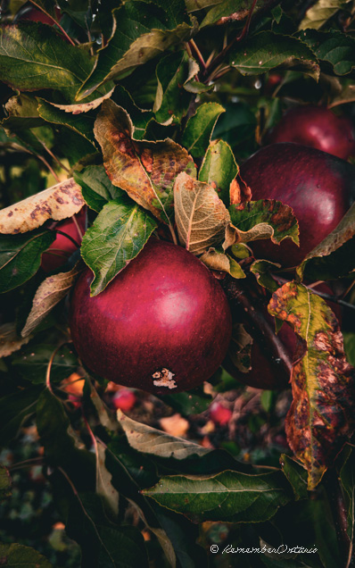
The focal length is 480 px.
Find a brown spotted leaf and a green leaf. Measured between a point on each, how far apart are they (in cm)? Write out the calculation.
Brown spotted leaf: at (140, 162), depth ≈ 23.9 cm
Green leaf: at (223, 496), depth ≈ 25.3 cm
Difference across the image ≈ 17.7 cm
Depth difference = 25.3 − 23.9 = 1.4 cm
Distance = √(difference across the image² + depth difference²) = √(17.7² + 1.4²) = 17.8 cm
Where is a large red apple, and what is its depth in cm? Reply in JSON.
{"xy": [152, 322], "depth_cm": 23.8}
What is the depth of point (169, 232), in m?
0.27
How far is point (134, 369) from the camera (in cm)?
24.8
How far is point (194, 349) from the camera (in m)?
0.25
